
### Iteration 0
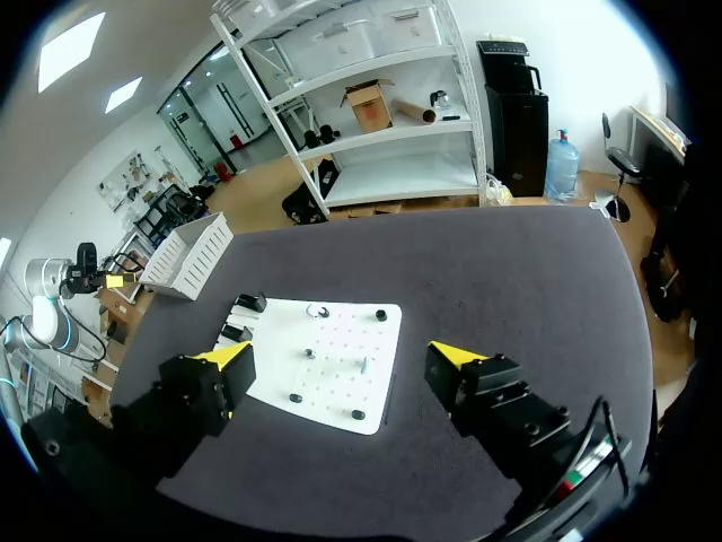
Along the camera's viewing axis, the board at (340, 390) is 24.3 centimeters out.

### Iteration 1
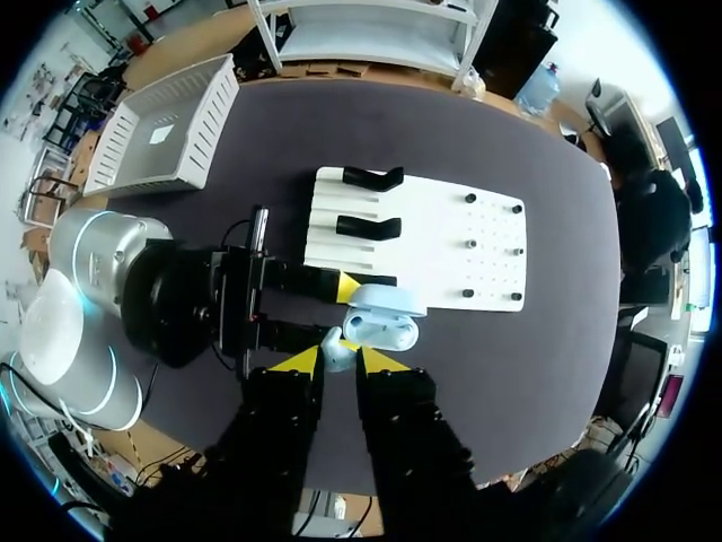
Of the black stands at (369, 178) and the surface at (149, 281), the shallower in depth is the surface at (149, 281).

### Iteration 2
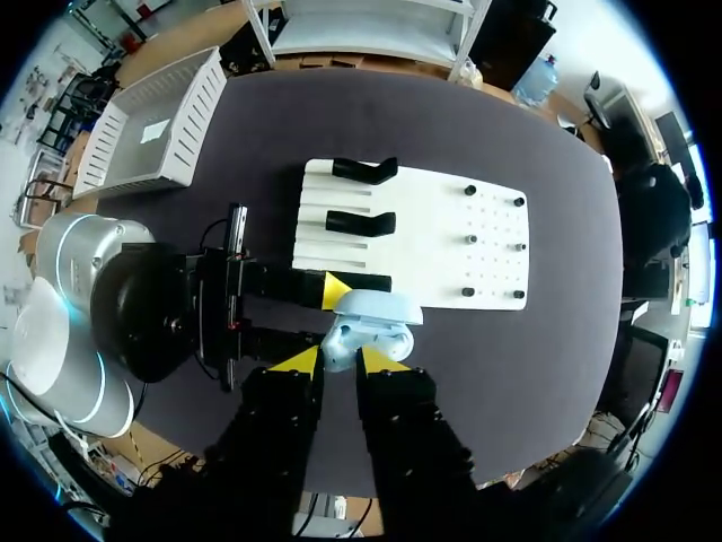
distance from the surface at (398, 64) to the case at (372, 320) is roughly 160.1 centimeters
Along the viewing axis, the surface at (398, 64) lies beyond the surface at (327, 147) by 79.4 centimeters.
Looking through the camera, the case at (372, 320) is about 12.2 centimeters away.
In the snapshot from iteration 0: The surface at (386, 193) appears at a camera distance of 151.5 centimeters.
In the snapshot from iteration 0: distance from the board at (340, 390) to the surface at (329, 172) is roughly 191.0 centimeters
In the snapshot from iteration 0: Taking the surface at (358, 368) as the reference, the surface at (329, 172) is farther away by 165.9 centimeters.
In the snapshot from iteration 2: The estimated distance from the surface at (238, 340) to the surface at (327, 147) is 24.1 centimeters.
